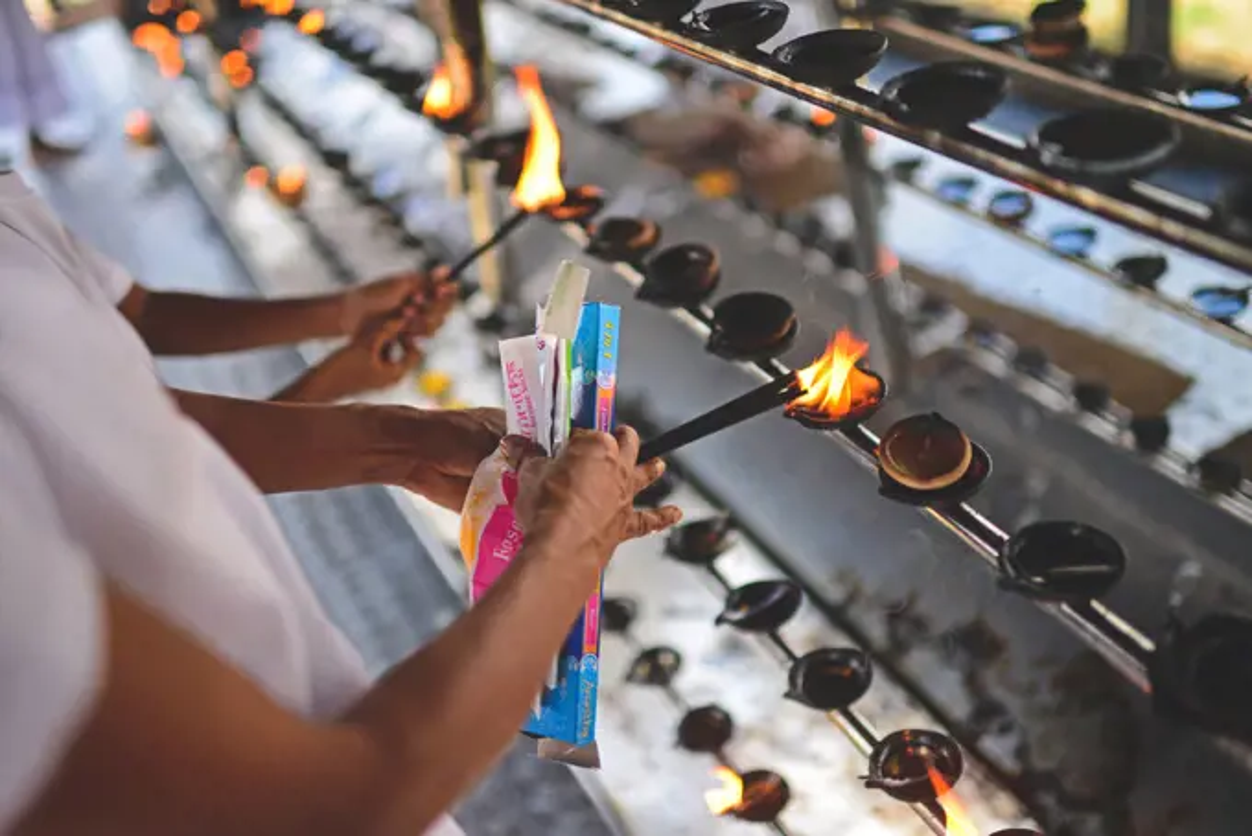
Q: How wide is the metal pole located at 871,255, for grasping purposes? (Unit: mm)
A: 26 millimetres.
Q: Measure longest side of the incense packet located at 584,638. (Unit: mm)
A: 243 millimetres.
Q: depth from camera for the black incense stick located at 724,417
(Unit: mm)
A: 826 millimetres.
